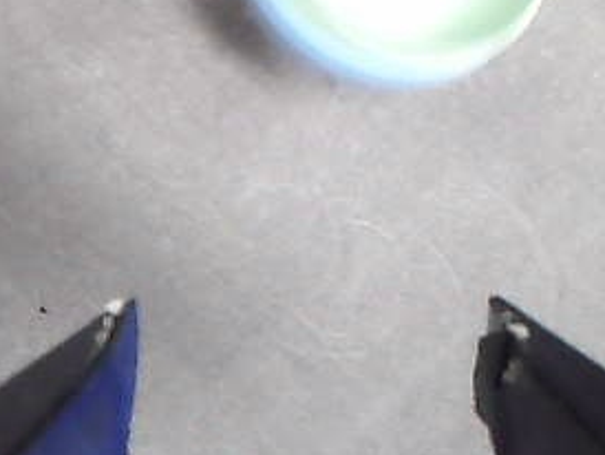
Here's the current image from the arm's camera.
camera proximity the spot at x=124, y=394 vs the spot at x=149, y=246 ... the spot at x=124, y=394
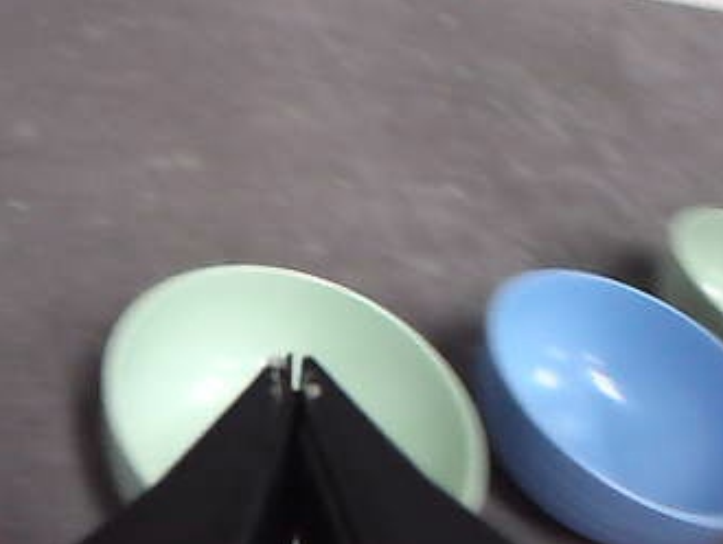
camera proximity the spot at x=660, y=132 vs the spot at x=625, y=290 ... the spot at x=625, y=290
